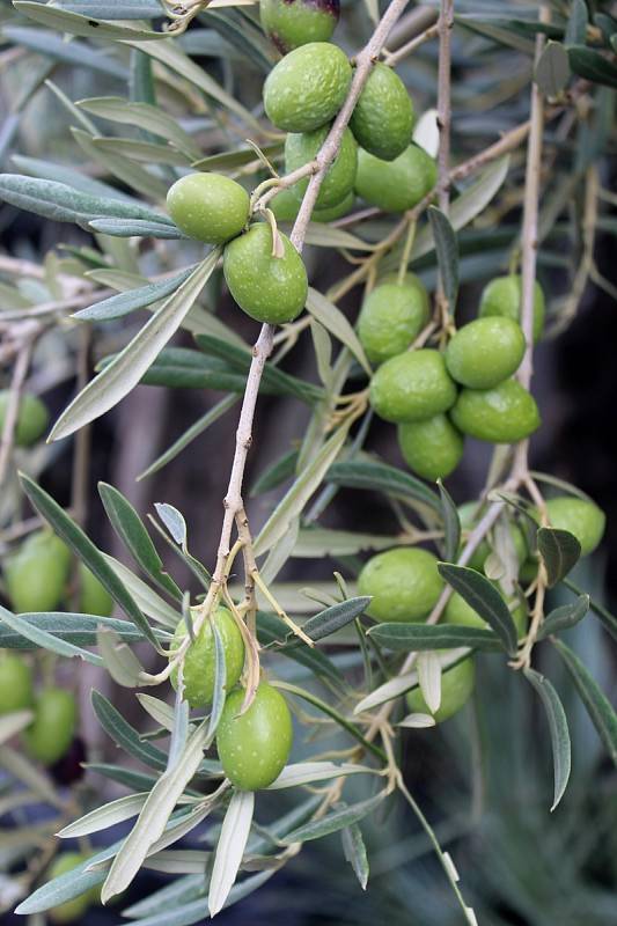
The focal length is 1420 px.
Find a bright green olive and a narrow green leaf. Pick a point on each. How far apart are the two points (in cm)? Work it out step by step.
Bright green olive: pixel (255, 737), depth ≈ 30.1 cm
Narrow green leaf: pixel (133, 355), depth ≈ 31.7 cm
Offset across the image ≈ 8.7 cm
Depth offset = 31.7 - 30.1 = 1.6 cm
Total distance = sqrt(offset across the image^2 + depth offset^2) = sqrt(8.7^2 + 1.6^2) = 8.8 cm
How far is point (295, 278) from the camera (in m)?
0.299
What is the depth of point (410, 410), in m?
0.368
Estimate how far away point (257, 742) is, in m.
0.301
